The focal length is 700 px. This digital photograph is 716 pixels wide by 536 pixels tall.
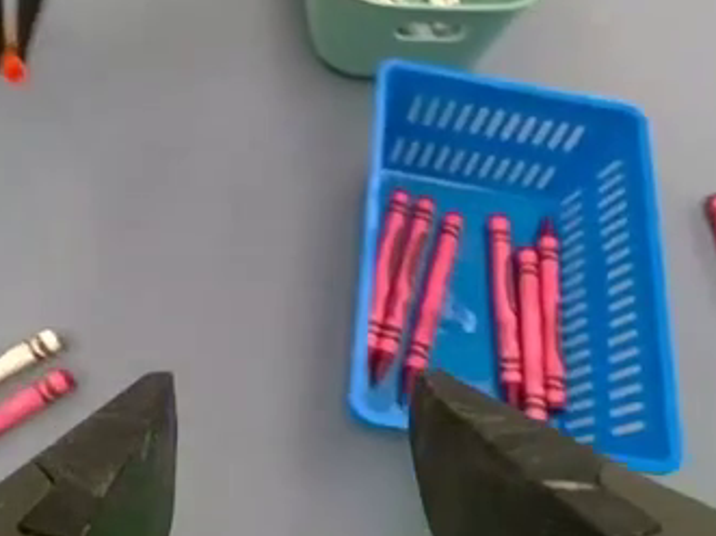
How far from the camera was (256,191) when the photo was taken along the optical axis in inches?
12.68

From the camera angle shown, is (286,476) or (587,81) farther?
(587,81)

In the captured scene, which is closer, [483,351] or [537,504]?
[537,504]

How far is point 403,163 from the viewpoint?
0.338 metres

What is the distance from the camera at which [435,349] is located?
30.9 cm

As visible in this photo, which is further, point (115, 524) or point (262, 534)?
point (262, 534)

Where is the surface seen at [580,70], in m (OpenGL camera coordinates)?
(0.115, 0.105, -0.405)

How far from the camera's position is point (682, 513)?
0.069 metres

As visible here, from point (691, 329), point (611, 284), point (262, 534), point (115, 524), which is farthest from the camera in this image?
point (691, 329)

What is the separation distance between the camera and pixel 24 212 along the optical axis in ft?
0.945

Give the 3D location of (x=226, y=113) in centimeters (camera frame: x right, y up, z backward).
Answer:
(-6.4, 7.5, -33.7)

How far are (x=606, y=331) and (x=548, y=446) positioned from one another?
228mm

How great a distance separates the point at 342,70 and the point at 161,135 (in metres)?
0.097

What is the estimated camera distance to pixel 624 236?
0.305 metres

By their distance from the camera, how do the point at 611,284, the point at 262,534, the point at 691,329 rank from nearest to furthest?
the point at 262,534, the point at 611,284, the point at 691,329

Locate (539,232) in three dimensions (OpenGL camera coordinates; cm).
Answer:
(8.1, 1.6, -34.4)

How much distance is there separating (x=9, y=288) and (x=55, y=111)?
3.66 inches

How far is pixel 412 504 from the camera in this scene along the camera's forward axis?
0.913ft

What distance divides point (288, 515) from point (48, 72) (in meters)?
0.234

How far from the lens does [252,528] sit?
10.13 inches

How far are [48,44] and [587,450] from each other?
0.331 meters

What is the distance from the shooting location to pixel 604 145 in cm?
32.7

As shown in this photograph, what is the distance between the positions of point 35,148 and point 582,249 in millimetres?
248
